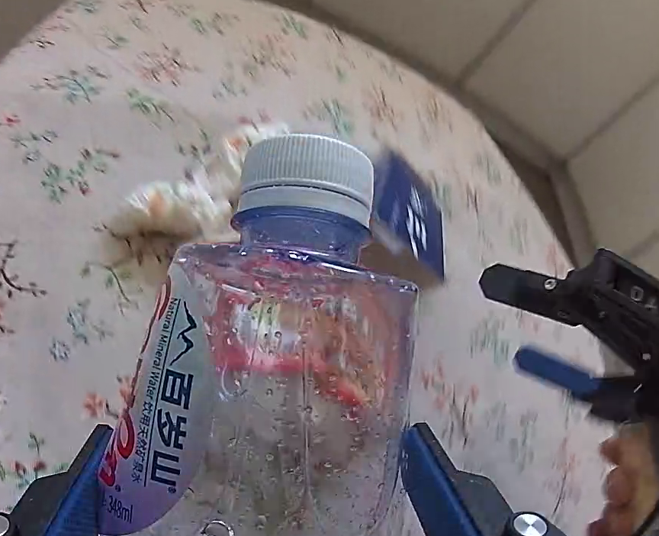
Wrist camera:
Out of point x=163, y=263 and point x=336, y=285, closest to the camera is point x=336, y=285.
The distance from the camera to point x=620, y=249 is 94.0 centimeters.
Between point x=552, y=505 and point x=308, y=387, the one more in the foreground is point x=308, y=387.
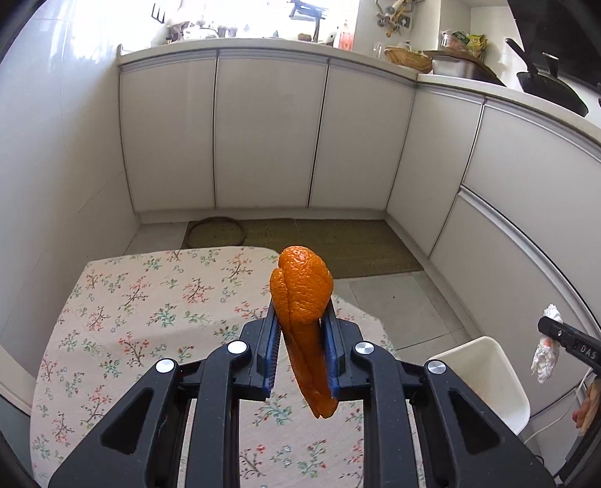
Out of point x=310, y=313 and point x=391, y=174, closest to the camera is point x=310, y=313.
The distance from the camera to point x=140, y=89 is 57.7 centimeters.
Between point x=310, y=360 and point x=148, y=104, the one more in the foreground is point x=310, y=360.
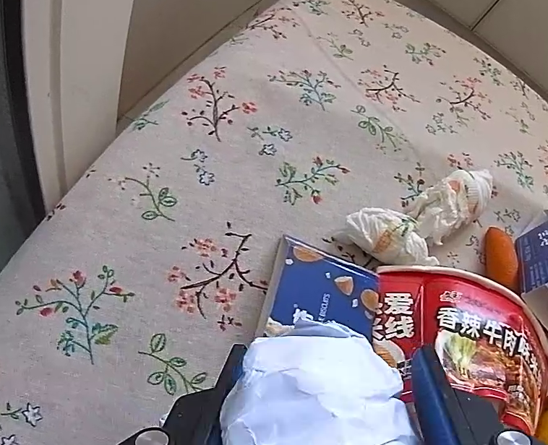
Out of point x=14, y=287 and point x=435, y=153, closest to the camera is point x=14, y=287.
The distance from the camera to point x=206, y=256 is 22.7 centimeters.
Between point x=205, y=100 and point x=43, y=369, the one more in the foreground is point x=43, y=369.
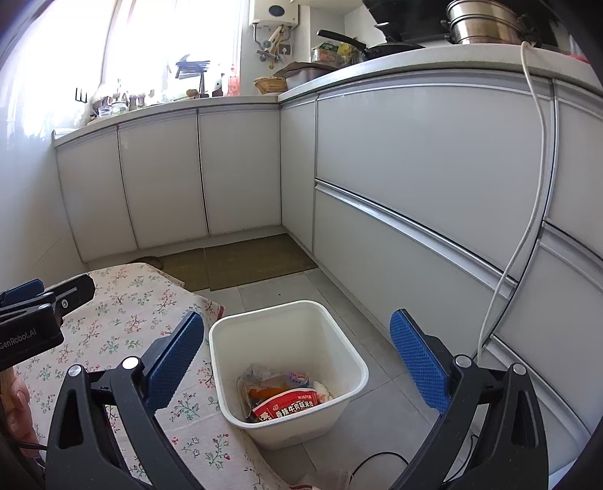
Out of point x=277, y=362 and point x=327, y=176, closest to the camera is point x=277, y=362.
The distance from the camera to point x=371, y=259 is 61.0 centimeters.
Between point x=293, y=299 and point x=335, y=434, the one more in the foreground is point x=335, y=434.
